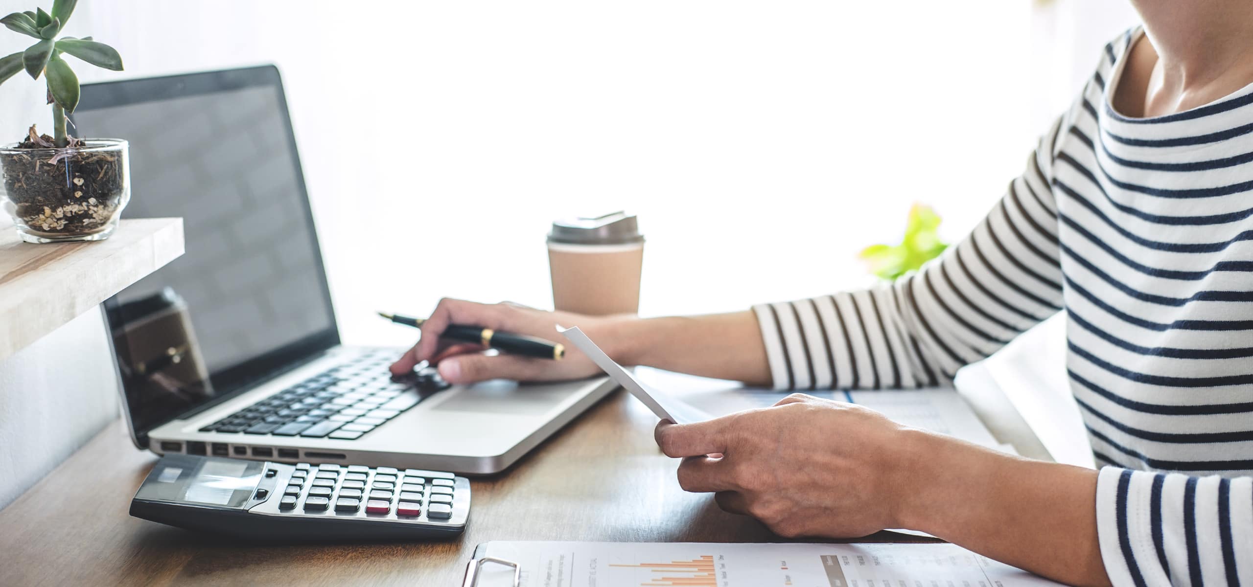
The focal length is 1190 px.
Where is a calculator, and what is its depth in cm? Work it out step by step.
Location: (303, 500)
Opposite edges: (135, 494), (469, 507)
Size in the image = √((469 − 135)² + (507 − 494)²) = 334 px
Actual size ≈ 18.0 cm
Depth = focal length × actual size ÷ size in the image = 1190 × 18.0 ÷ 334 = 64.1 cm
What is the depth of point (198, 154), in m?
0.842
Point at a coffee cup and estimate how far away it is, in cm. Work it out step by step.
Location: (596, 264)
Opposite edges: (593, 314), (600, 216)
Size in the image = √((600 − 593)² + (314 − 216)²) = 98 px
Actual size ≈ 7.9 cm
Depth = focal length × actual size ÷ size in the image = 1190 × 7.9 ÷ 98 = 95.9 cm
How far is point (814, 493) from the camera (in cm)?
64.6
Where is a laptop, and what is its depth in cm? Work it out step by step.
Location: (271, 303)
Opposite edges: (83, 85), (459, 472)
Size in the image = √((459 − 83)² + (472 − 85)²) = 540 px
Actual size ≈ 37.3 cm
Depth = focal length × actual size ÷ size in the image = 1190 × 37.3 ÷ 540 = 82.2 cm
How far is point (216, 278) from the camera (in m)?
0.842
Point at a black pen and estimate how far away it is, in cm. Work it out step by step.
Location: (491, 338)
Opposite edges: (379, 314), (564, 353)
Size in the image = √((564 − 379)² + (353 − 314)²) = 189 px
Actual size ≈ 13.6 cm
Depth = focal length × actual size ÷ size in the image = 1190 × 13.6 ÷ 189 = 85.6 cm
